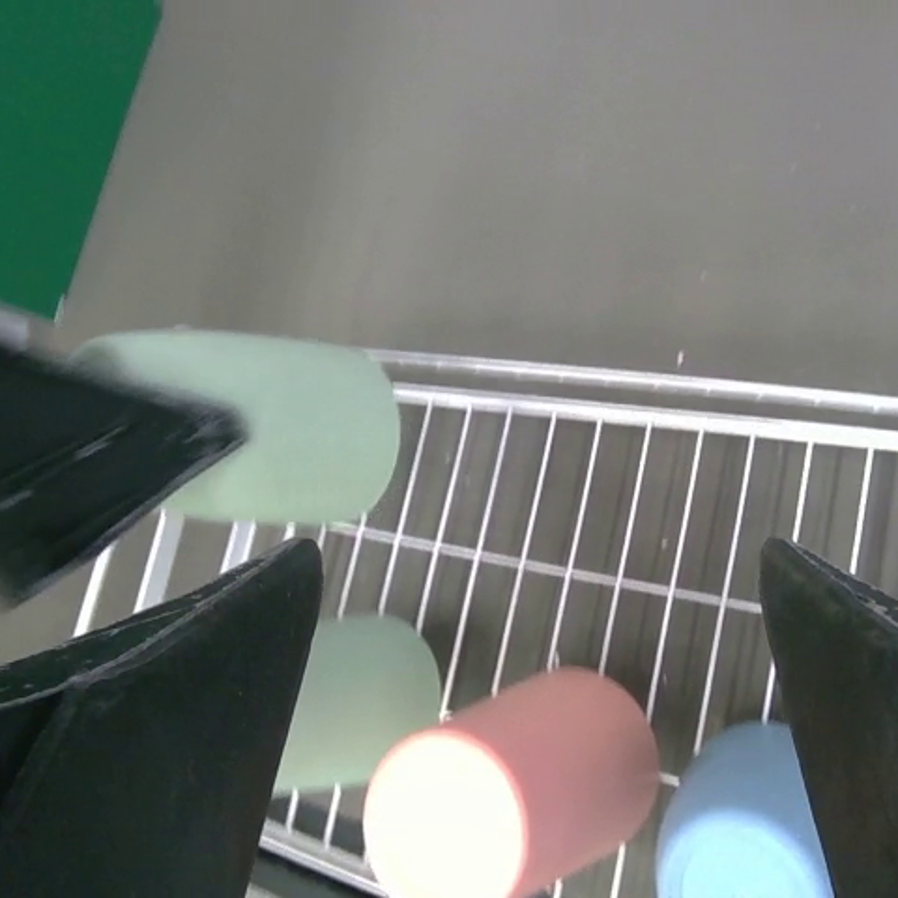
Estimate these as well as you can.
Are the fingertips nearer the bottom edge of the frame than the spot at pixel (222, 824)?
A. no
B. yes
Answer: A
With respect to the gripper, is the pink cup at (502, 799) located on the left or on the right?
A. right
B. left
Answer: B
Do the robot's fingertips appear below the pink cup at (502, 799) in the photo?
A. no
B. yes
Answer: A
